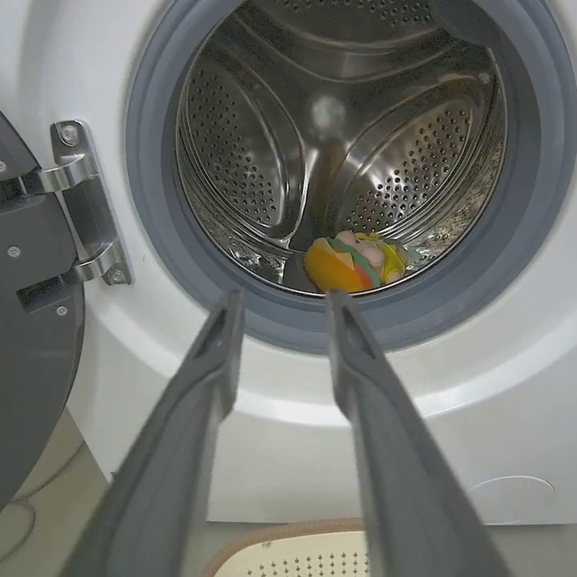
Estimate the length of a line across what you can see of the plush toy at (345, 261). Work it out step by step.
Physical size: about 16.3 cm
Endpoints: (304, 261), (407, 261)
Apparent size = 407 - 304 = 103 px
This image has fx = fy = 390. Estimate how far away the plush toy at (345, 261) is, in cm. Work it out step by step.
Depth = focal length * physical size / apparent size = 390 * 16.3 / 103 = 61.7 cm
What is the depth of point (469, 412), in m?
0.388
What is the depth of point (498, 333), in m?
0.364
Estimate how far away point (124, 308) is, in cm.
37.5
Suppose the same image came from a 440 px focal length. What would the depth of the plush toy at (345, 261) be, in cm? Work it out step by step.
Depth = focal length * physical size / apparent size = 440 * 16.3 / 103 = 69.6 cm
